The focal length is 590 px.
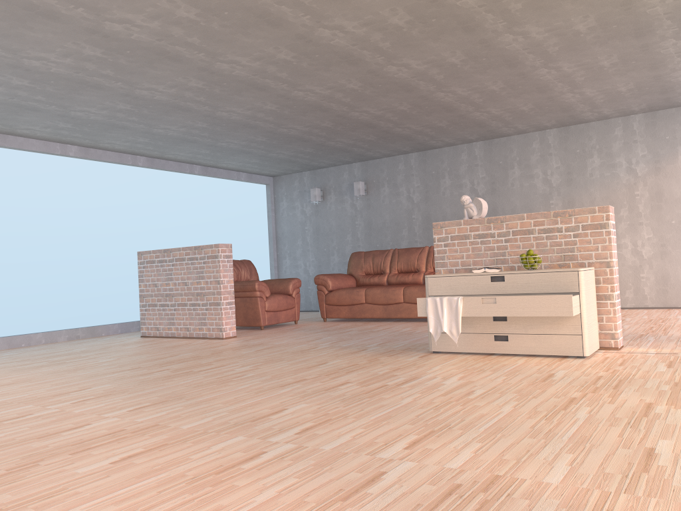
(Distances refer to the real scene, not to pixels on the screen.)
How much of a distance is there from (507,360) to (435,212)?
5.14 m

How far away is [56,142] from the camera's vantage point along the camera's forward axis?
7354mm

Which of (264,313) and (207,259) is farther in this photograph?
(264,313)

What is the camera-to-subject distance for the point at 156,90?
5.54m

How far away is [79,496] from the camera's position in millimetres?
1906

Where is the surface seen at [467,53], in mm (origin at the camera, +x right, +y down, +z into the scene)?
(1083, -1716, 5015)

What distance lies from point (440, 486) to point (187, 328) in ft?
17.7

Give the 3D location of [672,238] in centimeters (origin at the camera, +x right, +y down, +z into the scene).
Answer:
(409, -21, 728)

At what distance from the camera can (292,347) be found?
17.9ft

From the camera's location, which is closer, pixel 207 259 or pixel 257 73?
pixel 257 73

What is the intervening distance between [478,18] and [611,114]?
3.95m

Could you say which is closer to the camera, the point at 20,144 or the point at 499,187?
the point at 20,144

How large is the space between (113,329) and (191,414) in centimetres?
540

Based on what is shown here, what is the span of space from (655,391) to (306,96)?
14.0 feet

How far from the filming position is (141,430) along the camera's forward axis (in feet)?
8.90

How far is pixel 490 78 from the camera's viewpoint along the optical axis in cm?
571

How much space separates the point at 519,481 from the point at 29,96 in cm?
551

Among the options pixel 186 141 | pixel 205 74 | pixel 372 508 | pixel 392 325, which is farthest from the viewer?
pixel 186 141

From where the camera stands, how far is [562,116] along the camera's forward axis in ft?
24.2

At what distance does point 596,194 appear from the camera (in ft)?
25.5

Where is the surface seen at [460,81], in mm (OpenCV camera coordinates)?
(1174, -1700, 5766)

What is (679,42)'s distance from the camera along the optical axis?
5.01 metres

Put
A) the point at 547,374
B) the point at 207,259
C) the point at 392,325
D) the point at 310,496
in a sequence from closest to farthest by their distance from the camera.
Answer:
the point at 310,496
the point at 547,374
the point at 207,259
the point at 392,325
